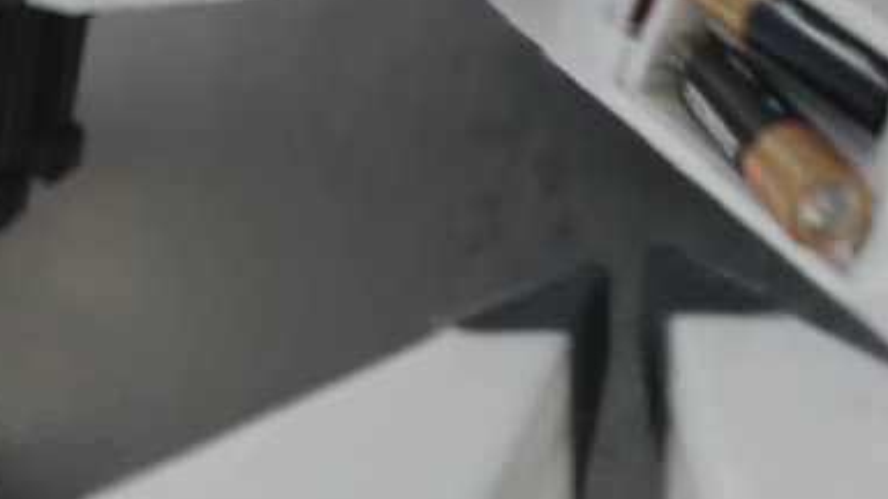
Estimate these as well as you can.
Query: How wide does the hand have to open to take the battery located at x=810, y=185?
Result: 1.2 cm.
Query: What is the depth value of the battery located at x=810, y=185?
[A] 21.7 cm
[B] 13.0 cm
Result: A
